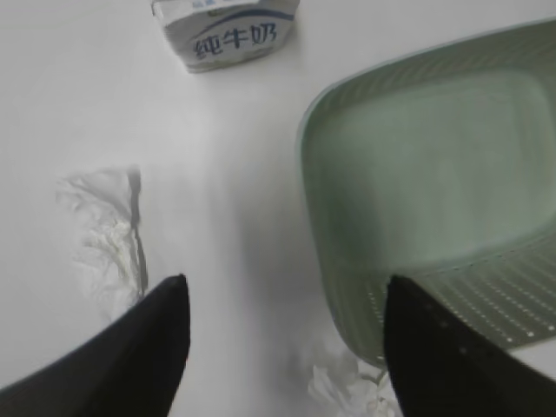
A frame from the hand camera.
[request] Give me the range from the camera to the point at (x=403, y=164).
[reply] 282 mm, roughly.
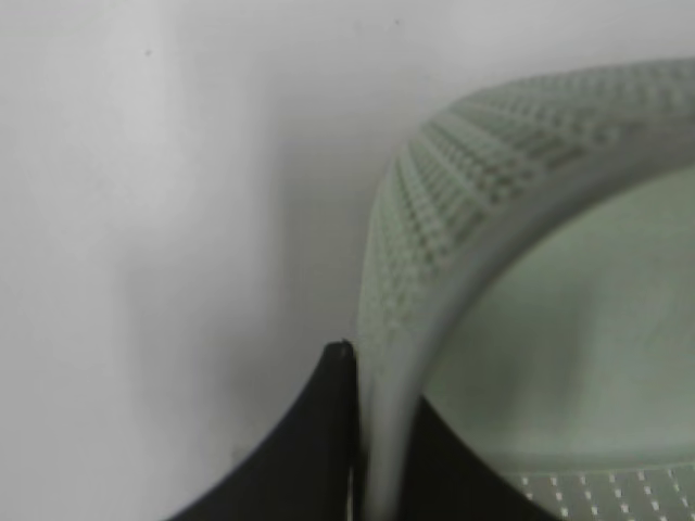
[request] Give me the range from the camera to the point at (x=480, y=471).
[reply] 72 mm, roughly.
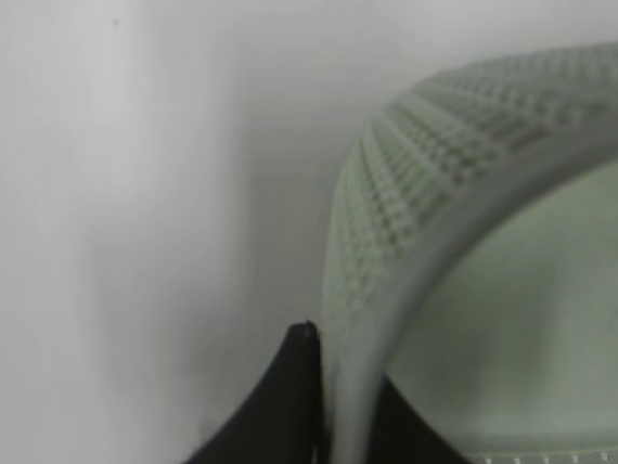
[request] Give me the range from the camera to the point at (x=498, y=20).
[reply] 171 mm, roughly.
